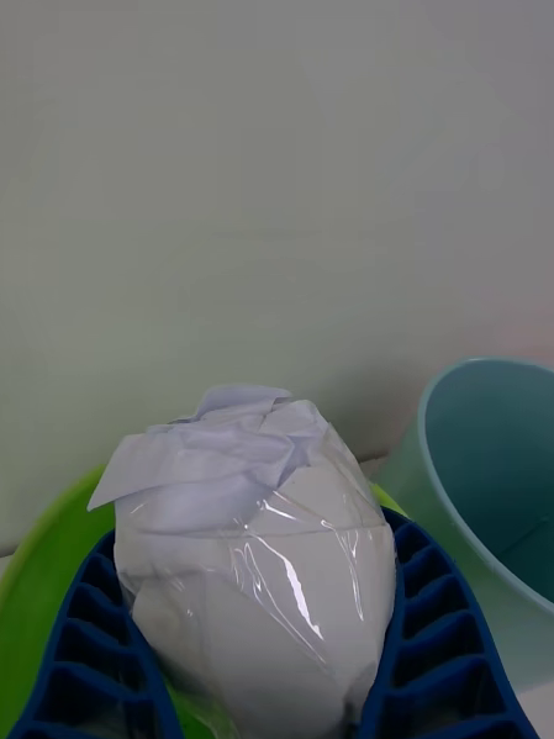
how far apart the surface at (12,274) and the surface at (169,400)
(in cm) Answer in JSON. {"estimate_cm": 12.6}
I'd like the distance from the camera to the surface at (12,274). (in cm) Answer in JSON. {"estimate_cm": 22.1}
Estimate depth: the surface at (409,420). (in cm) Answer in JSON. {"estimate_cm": 47.0}
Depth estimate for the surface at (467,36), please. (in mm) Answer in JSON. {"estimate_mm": 234}
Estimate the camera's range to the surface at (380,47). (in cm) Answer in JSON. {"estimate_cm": 22.1}
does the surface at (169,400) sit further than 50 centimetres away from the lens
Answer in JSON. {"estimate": false}
